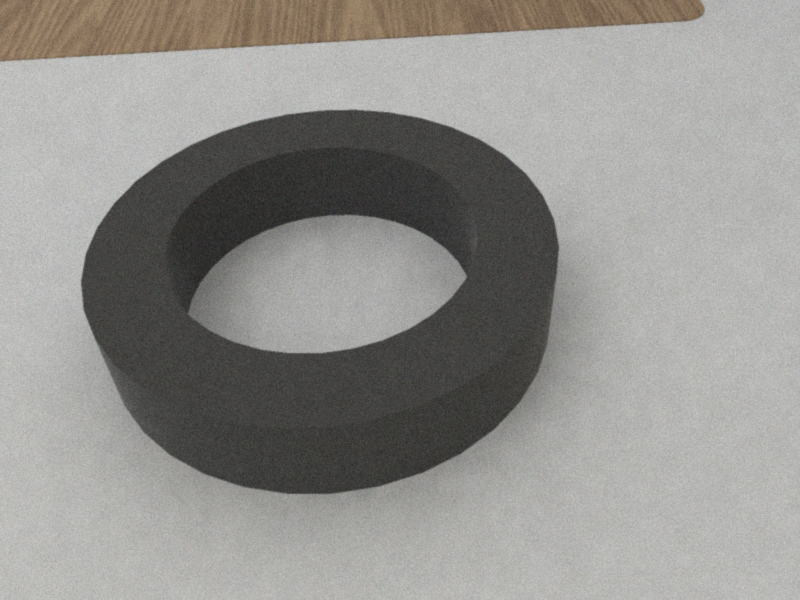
**Question:** Depth of the spot at pixel <74, 255> from the viewer?
**Answer:** 0.236 m.

**Question:** What's the distance to the spot at pixel <131, 268> from the camera position?
**Answer:** 0.195 m.

**Question:** For this image, is the spot at pixel <402, 587> less than 0.4 m away from the camera?
**Answer:** Yes.

**Question:** Which one is more distant from the lens: the spot at pixel <350, 202> or the spot at pixel <375, 438>?
**Answer:** The spot at pixel <350, 202>.

**Question:** How far is the spot at pixel <350, 202> from the spot at pixel <375, 438>?
**Answer:** 0.095 m.

**Question:** Work out how far the spot at pixel <183, 460> is from the camera's viewpoint.
**Answer:** 0.184 m.

**Question:** Guess how far the spot at pixel <143, 404> is from the lens.
**Answer:** 0.176 m.

**Question:** How far off is the spot at pixel <131, 268> from the spot at pixel <74, 255>?
**Answer:** 0.051 m.

